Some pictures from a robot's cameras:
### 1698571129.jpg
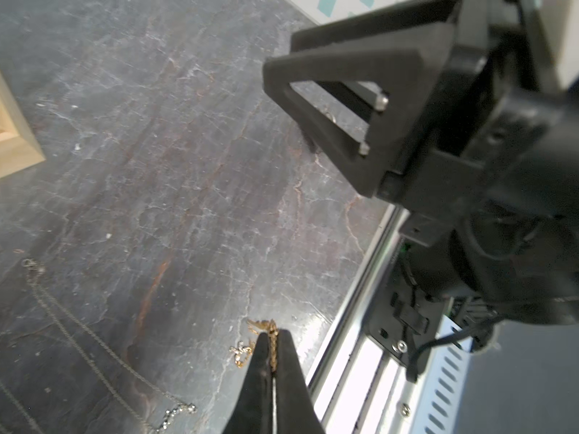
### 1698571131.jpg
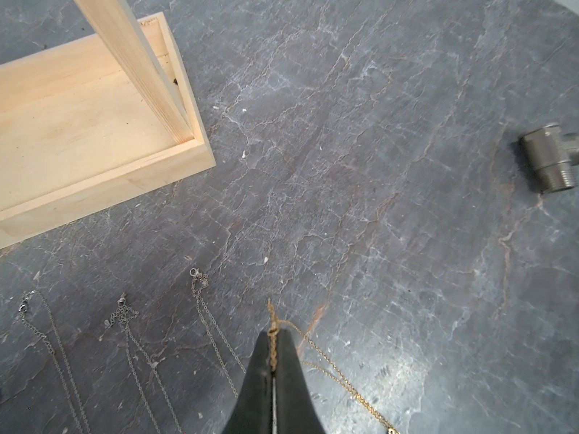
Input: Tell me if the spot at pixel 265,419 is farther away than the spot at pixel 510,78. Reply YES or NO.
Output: NO.
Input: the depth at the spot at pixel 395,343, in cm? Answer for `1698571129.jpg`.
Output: 25.5
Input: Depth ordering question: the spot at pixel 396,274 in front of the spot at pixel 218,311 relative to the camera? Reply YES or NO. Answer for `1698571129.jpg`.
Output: NO.
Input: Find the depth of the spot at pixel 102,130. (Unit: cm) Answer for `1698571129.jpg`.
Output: 23.7
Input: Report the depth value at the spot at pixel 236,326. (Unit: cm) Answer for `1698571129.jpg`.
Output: 21.9
